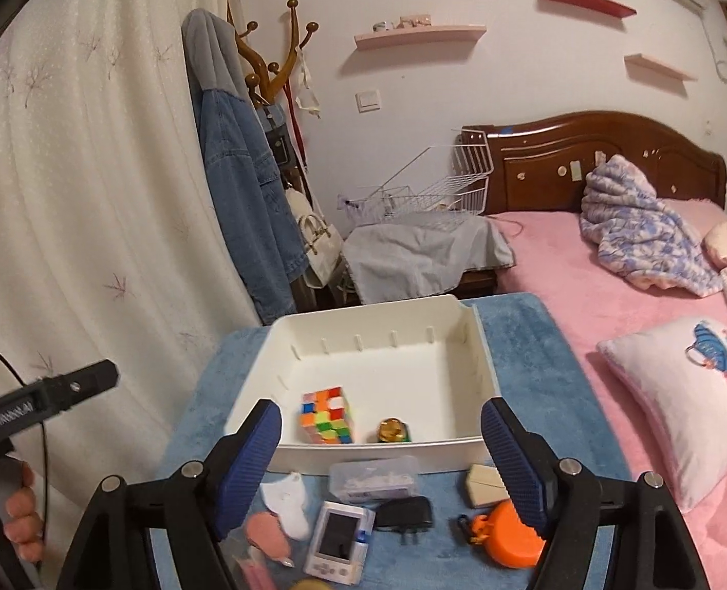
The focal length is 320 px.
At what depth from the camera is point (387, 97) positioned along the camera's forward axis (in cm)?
110.0

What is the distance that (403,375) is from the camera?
1.494 feet

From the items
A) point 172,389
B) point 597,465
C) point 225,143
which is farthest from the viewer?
point 225,143

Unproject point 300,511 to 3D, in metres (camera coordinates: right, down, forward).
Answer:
(-0.073, 0.237, 0.285)

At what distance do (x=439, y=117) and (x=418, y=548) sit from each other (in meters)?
1.34

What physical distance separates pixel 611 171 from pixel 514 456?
4.308 feet

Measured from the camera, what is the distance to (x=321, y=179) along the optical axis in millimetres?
1264

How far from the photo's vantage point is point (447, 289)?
37.95 inches

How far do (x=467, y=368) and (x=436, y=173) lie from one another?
103.1cm

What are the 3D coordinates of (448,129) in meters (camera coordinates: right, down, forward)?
(0.337, -0.685, 1.141)

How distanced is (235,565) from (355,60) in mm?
1484

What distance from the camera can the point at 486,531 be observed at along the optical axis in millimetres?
211

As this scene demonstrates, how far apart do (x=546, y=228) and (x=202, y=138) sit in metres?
1.14

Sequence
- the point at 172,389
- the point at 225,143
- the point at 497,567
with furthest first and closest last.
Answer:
the point at 225,143 → the point at 172,389 → the point at 497,567

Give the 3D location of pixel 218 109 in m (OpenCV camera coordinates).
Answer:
(-0.383, -0.490, 0.662)

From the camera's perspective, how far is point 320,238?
1.05 meters

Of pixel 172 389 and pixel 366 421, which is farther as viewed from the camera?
pixel 172 389

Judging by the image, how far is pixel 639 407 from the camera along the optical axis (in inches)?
15.08

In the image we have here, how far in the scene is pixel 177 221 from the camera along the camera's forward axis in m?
0.55

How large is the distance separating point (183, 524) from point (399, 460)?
26.8 centimetres

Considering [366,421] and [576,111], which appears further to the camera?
[576,111]

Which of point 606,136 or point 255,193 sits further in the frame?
point 606,136

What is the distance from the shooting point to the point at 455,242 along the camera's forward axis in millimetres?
950
